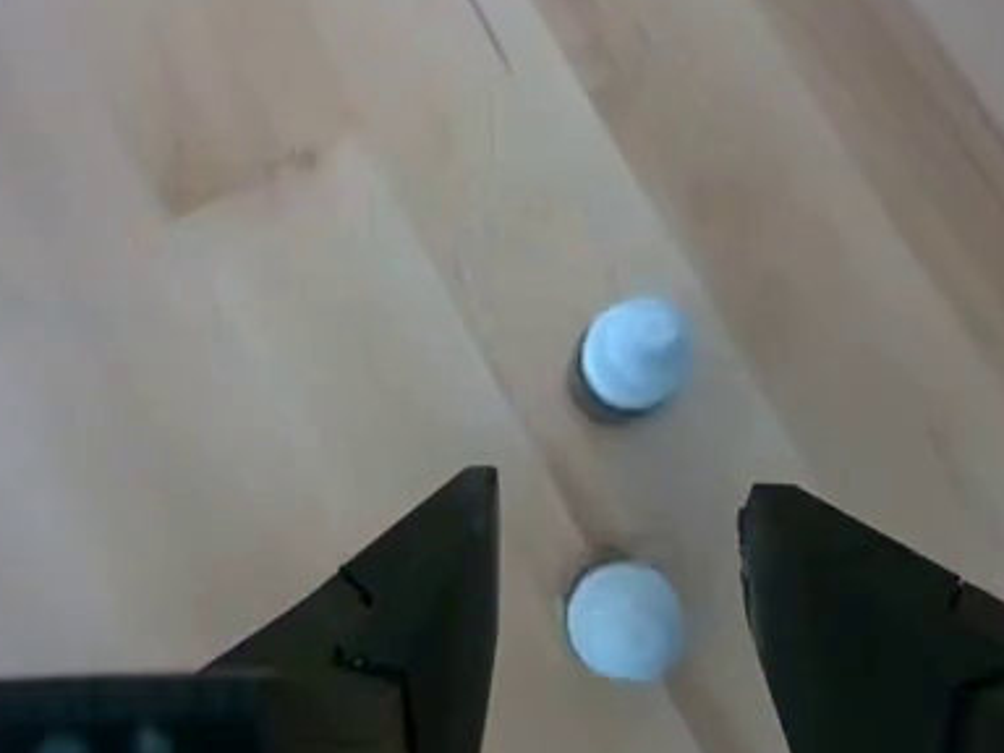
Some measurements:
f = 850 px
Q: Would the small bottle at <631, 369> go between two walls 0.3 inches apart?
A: no
